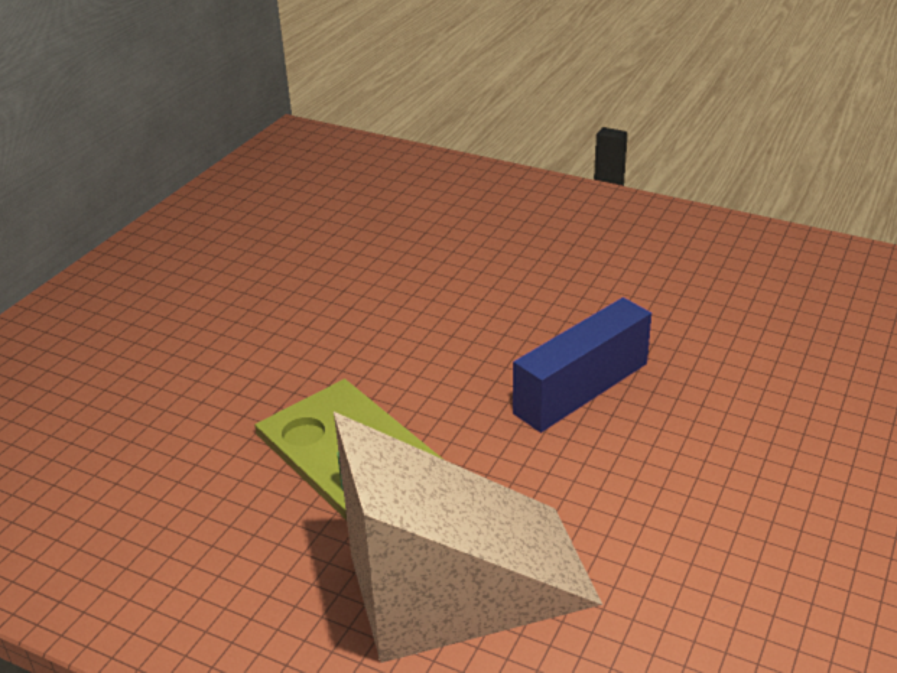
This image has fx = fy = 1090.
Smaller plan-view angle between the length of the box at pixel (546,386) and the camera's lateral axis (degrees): 41
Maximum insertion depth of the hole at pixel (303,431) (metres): 0.008
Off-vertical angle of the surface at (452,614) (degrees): 0
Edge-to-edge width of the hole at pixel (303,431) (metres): 0.034
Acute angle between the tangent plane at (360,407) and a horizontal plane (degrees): 0
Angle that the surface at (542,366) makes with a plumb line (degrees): 90
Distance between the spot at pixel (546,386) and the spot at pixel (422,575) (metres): 0.233
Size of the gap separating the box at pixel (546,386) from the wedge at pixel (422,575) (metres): 0.084
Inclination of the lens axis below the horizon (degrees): 37
